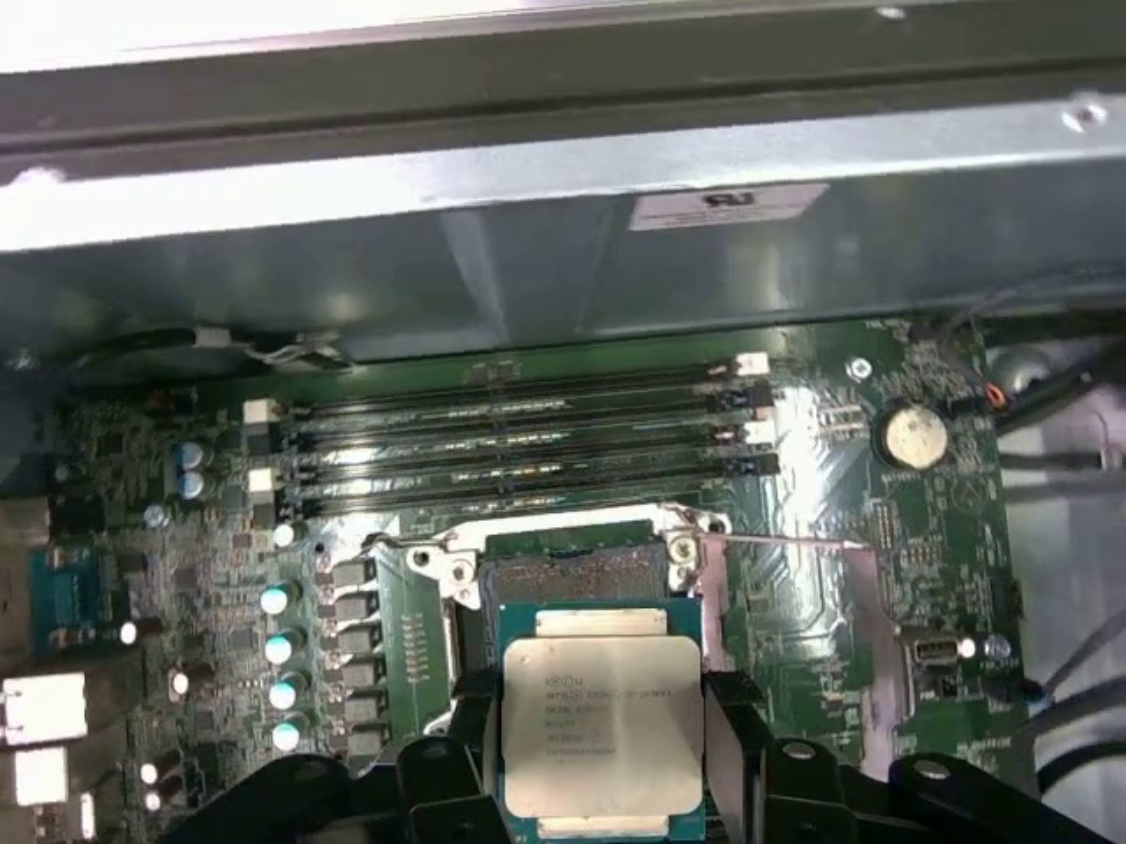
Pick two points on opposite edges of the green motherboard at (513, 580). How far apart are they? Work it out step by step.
Actual span ≈ 29.9 cm
Opposite edges: (81, 609), (1006, 548)
Span in pixels = sqrt((1006 - 81)^2 + (609 - 548)^2) = 927 px
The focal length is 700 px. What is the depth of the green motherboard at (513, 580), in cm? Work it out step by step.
Depth = focal length * actual span / span in pixels = 700 * 29.9 / 927 = 22.6 cm
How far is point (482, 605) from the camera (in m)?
0.22
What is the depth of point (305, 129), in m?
0.07
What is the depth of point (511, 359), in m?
0.23
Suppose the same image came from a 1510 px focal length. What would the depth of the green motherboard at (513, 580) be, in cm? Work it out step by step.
Depth = focal length * actual span / span in pixels = 1510 * 29.9 / 927 = 48.7 cm
